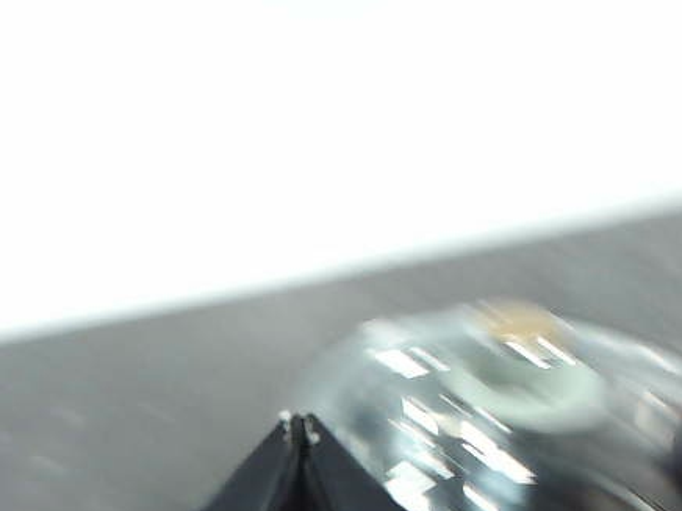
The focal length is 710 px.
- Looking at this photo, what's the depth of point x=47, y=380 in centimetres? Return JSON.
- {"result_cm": 67.7}
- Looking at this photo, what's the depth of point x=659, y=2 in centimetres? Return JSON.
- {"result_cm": 91.6}
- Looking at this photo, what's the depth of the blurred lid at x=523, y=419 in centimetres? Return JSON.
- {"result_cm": 31.5}
